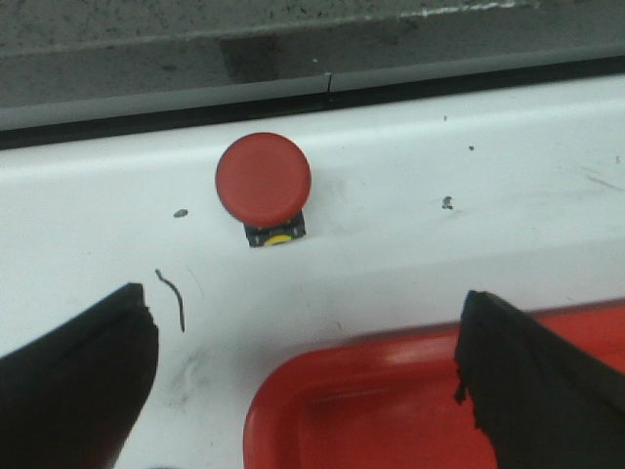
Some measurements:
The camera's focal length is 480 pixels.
Hey, how wide's the red button in inches? Number only.
1.5
How much is the distance from the red tray at pixel (369, 405) to the red button at pixel (264, 170) in inches? Number only.
5.1
nearer the camera? the red tray or the red button
red button
